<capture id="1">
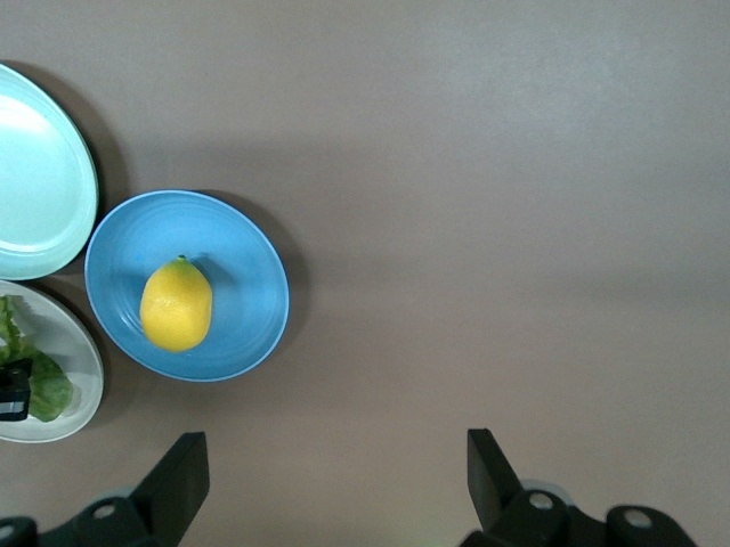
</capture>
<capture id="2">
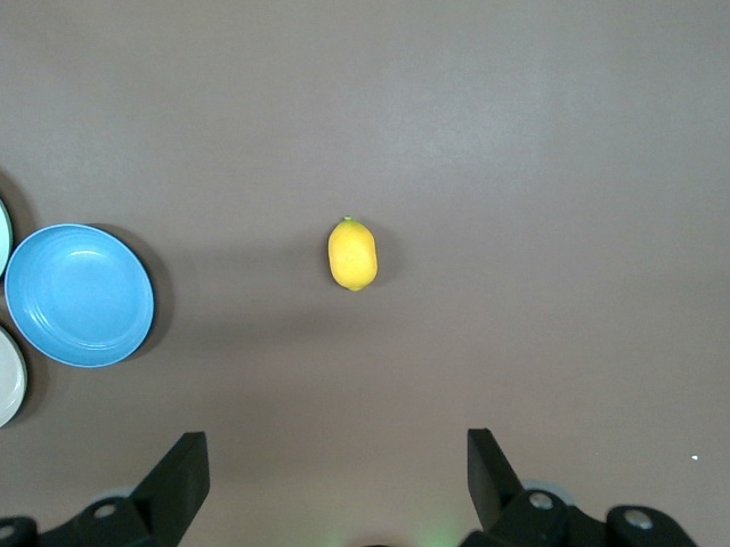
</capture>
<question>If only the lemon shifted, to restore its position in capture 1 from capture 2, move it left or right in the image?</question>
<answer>Left</answer>
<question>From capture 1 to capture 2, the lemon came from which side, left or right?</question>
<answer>Left</answer>
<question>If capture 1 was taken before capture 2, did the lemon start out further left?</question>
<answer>Yes</answer>
